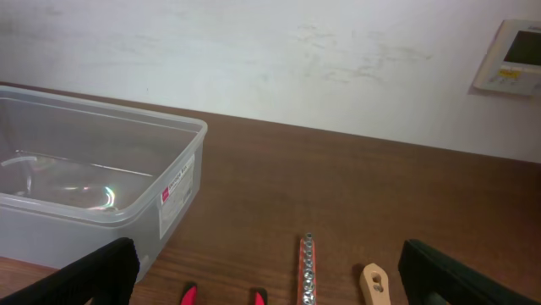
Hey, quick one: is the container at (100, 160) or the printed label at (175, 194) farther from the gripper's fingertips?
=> The container
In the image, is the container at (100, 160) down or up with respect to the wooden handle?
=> Up
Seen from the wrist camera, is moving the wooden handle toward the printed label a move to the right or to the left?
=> Left
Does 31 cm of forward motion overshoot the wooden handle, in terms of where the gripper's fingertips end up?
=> Yes
